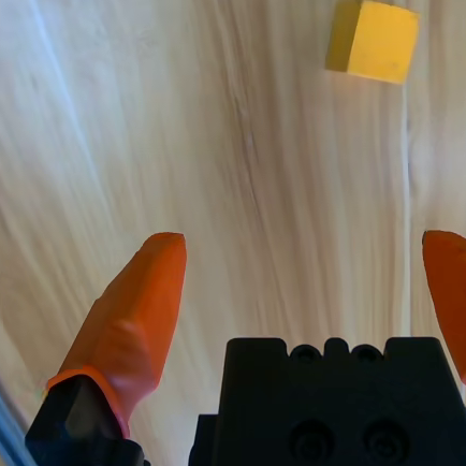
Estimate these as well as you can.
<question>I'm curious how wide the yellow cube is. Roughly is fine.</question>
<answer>It's about 53 millimeters across.</answer>
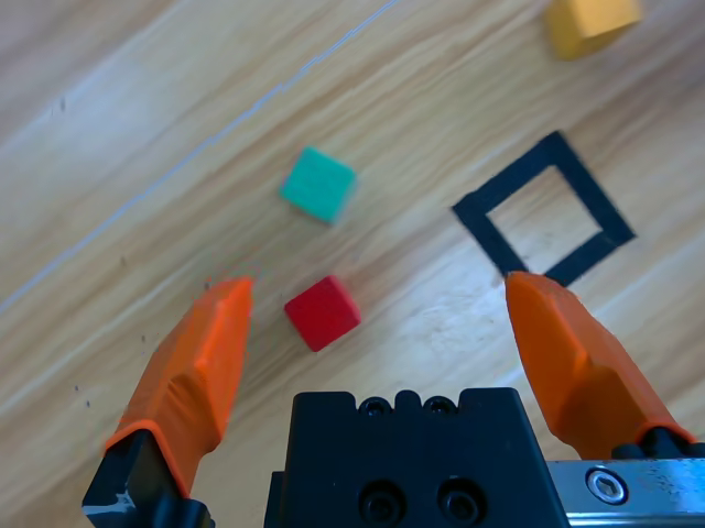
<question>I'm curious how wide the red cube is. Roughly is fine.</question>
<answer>It's about 43 millimeters across.</answer>
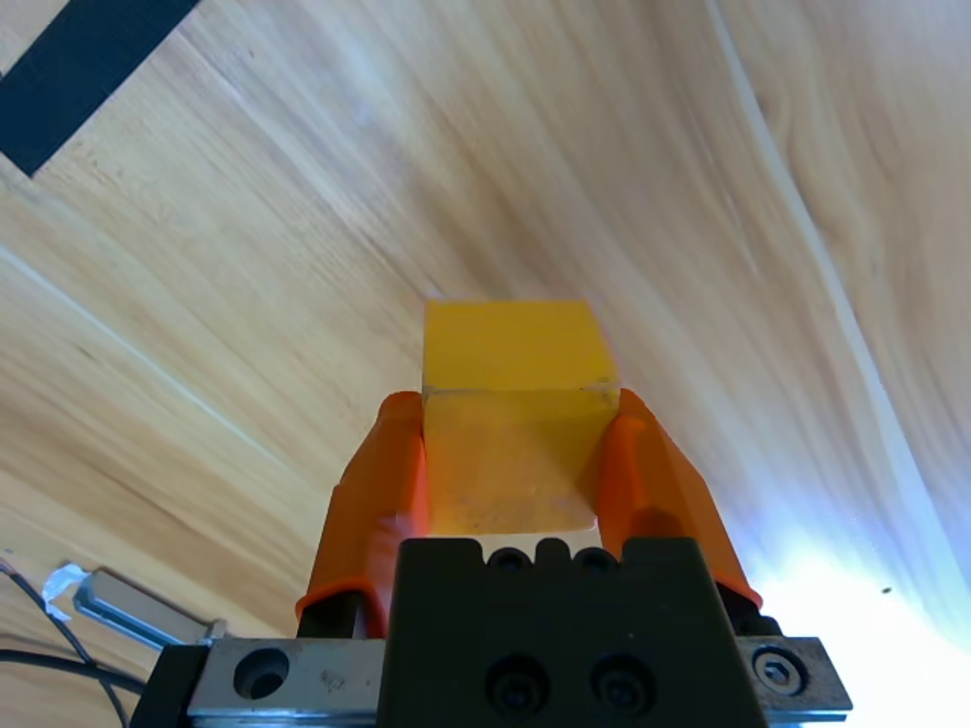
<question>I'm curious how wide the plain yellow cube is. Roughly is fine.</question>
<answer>It's about 40 millimeters across.</answer>
